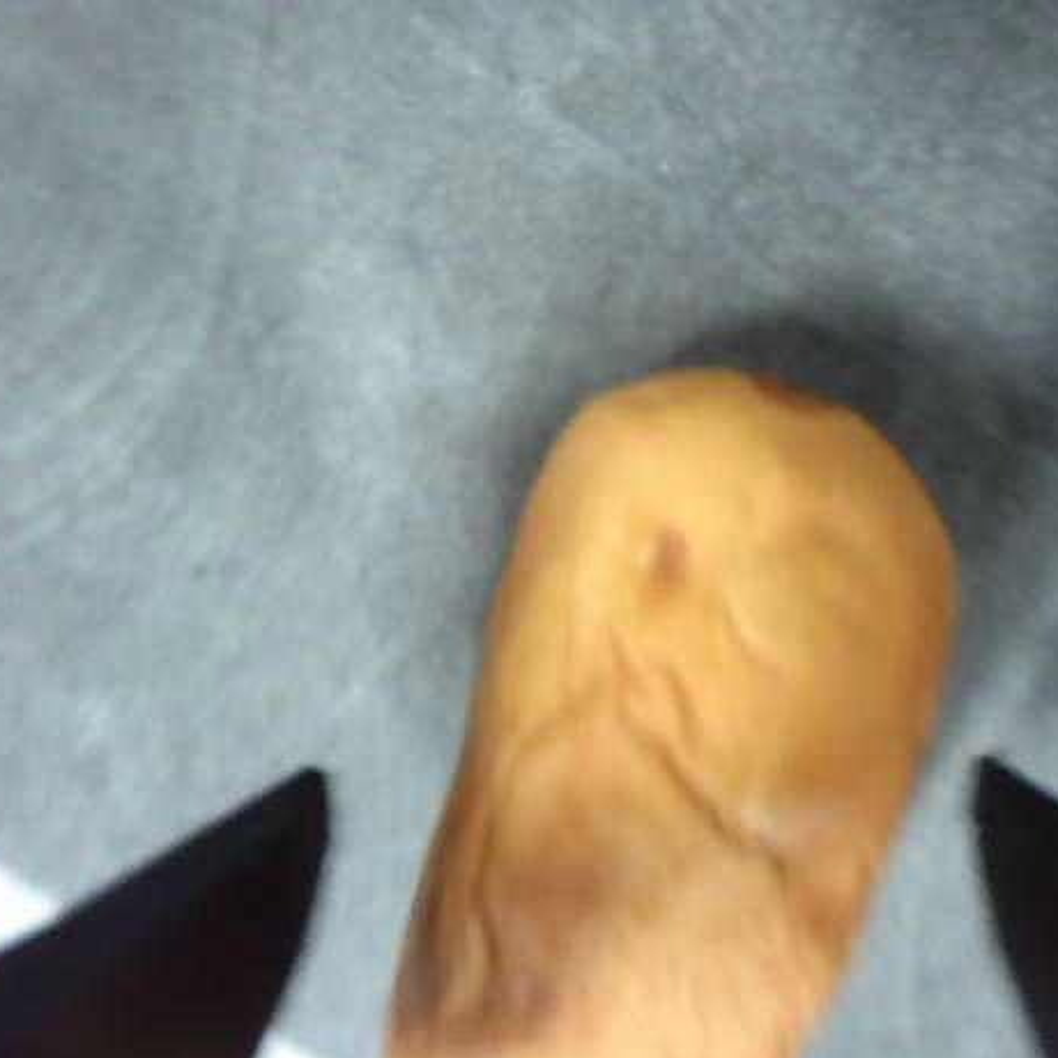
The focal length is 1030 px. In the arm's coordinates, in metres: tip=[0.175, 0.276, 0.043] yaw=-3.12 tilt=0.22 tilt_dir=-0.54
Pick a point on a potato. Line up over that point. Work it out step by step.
Potato: pixel (718, 626)
Where the gripper would land: (657, 797)
Gap right in the picture ~ 0.009 m
Gap up in the picture ~ 0.029 m
Picture right, in the arm's axes = (cos(yaw), sin(yaw)) = (cos(-3.12), sin(-3.12)) = (-1.000, -0.022)
Picture up, in the arm's axes = (-sin(yaw), cos(yaw)) = (0.022, -1.000)
Move = gap right * picture right + gap up * picture up = 0.009 * (-1.000, -0.022) + 0.029 * (0.022, -1.000) = (-0.008, -0.029) m
Goal = tip + move = (0.175, 0.276) + (-0.008, -0.029) = (0.167, 0.247) m
Length of the move = sqrt((-0.008)**2 + (-0.029)**2) = 0.030 m
Lined up already (within 0.02 m)? 0.030 >= 0.02, so no
